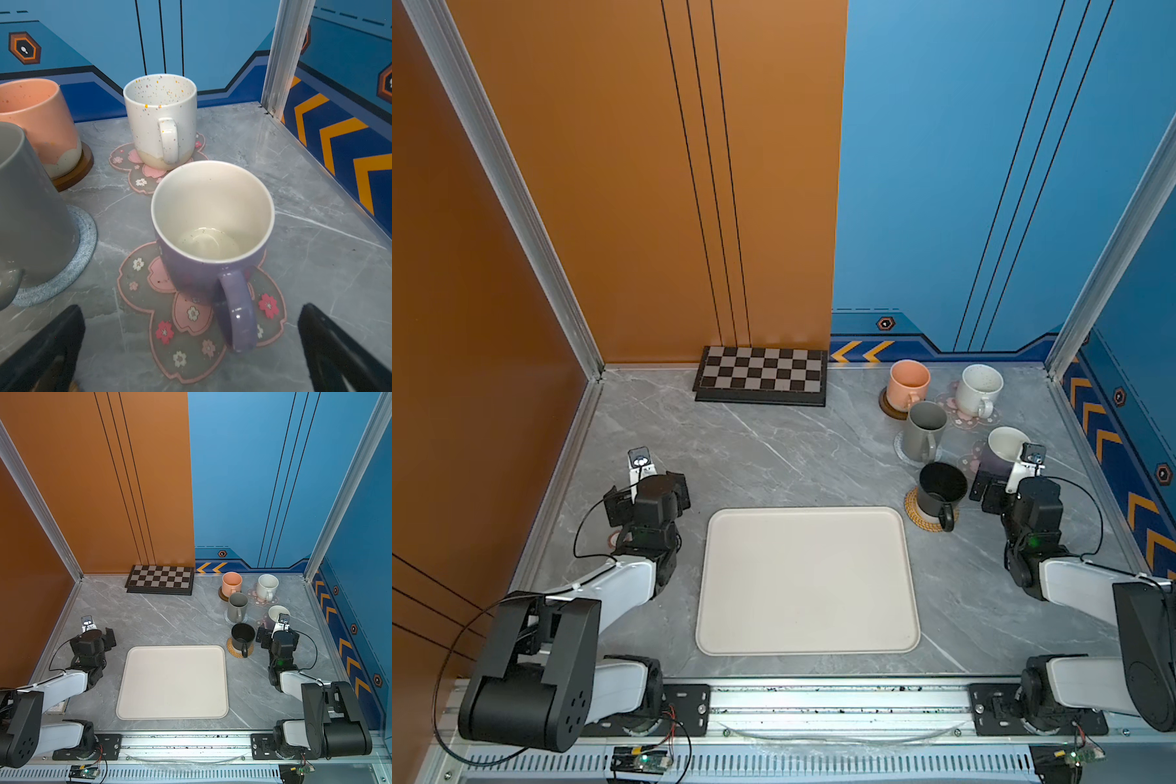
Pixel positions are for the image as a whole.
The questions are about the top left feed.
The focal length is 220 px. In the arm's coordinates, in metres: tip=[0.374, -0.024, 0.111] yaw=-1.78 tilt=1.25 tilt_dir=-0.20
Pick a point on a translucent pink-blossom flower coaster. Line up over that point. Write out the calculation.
Translucent pink-blossom flower coaster: at (190, 349)
Going straight down, the gripper lands at: (192, 362)
Error right in the picture ~ -0.002 m
Error up in the picture ~ 0.008 m
Picture right, in the arm's axes = (cos(yaw), sin(yaw)) = (cos(-1.78), sin(-1.78)) = (-0.208, -0.978)
Picture up, in the arm's axes = (-sin(yaw), cos(yaw)) = (0.978, -0.208)
Move = error right * picture right + error up * picture up = -0.002 * (-0.208, -0.978) + 0.008 * (0.978, -0.208) = (0.008, 0.000) m
Target = tip + move = (0.374, -0.024) + (0.008, 0.000) = (0.382, -0.024) m
Distance to move = sqrt(0.008**2 + 0.000**2) = 0.008 m
Lined up to begin with (within 0.02 m)? 0.008 < 0.02, so yes
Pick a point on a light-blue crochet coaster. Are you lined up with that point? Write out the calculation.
Light-blue crochet coaster: at (74, 261)
Going straight down, the gripper lands at: (192, 362)
Error right in the picture ~ -0.116 m
Error up in the picture ~ 0.078 m
Picture right, in the arm's axes = (cos(yaw), sin(yaw)) = (cos(-1.78), sin(-1.78)) = (-0.208, -0.978)
Picture up, in the arm's axes = (-sin(yaw), cos(yaw)) = (0.978, -0.208)
Move = error right * picture right + error up * picture up = -0.116 * (-0.208, -0.978) + 0.078 * (0.978, -0.208) = (0.100, 0.097) m
Target = tip + move = (0.374, -0.024) + (0.100, 0.097) = (0.474, 0.073) m
Distance to move = sqrt(0.100**2 + 0.097**2) = 0.139 m
Lined up (within 0.02 m)? 0.139 >= 0.02, so no
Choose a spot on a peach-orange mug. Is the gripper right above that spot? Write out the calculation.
Peach-orange mug: at (30, 115)
Going straight down, the gripper lands at: (192, 362)
Error right in the picture ~ -0.165 m
Error up in the picture ~ 0.186 m
Picture right, in the arm's axes = (cos(yaw), sin(yaw)) = (cos(-1.78), sin(-1.78)) = (-0.208, -0.978)
Picture up, in the arm's axes = (-sin(yaw), cos(yaw)) = (0.978, -0.208)
Move = error right * picture right + error up * picture up = -0.165 * (-0.208, -0.978) + 0.186 * (0.978, -0.208) = (0.216, 0.123) m
Target = tip + move = (0.374, -0.024) + (0.216, 0.123) = (0.590, 0.099) m
Distance to move = sqrt(0.216**2 + 0.123**2) = 0.249 m
Lined up (within 0.02 m)? 0.249 >= 0.02, so no
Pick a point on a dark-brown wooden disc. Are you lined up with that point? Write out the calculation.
Dark-brown wooden disc: at (78, 170)
Going straight down, the gripper lands at: (192, 362)
Error right in the picture ~ -0.154 m
Error up in the picture ~ 0.204 m
Picture right, in the arm's axes = (cos(yaw), sin(yaw)) = (cos(-1.78), sin(-1.78)) = (-0.208, -0.978)
Picture up, in the arm's axes = (-sin(yaw), cos(yaw)) = (0.978, -0.208)
Move = error right * picture right + error up * picture up = -0.154 * (-0.208, -0.978) + 0.204 * (0.978, -0.208) = (0.232, 0.108) m
Target = tip + move = (0.374, -0.024) + (0.232, 0.108) = (0.606, 0.084) m
Distance to move = sqrt(0.232**2 + 0.108**2) = 0.256 m
Lined up (within 0.02 m)? 0.256 >= 0.02, so no
